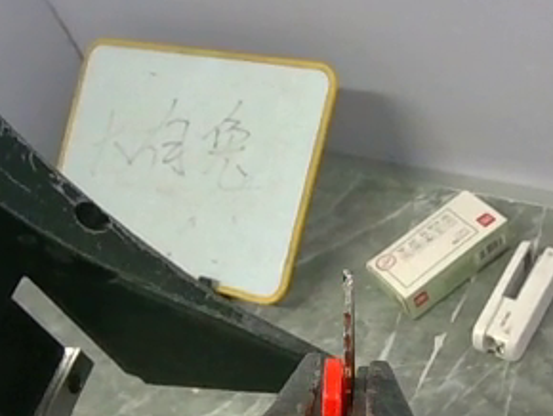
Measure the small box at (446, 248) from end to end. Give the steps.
Physical size: about 11.3 cm
Edge pixels: (389, 292), (496, 211)
Size in the image = sqrt((496 - 389)^2 + (292 - 211)^2) = 134 px
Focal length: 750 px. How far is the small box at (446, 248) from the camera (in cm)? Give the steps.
Distance from the camera = focal length * physical size / size in the image = 750 * 11.3 / 134 = 63.2 cm
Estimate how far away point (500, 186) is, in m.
0.72
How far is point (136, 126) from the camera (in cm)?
72.3
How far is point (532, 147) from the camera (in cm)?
67.8
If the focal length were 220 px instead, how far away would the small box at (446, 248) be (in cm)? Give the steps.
Distance from the camera = focal length * physical size / size in the image = 220 * 11.3 / 134 = 18.6 cm
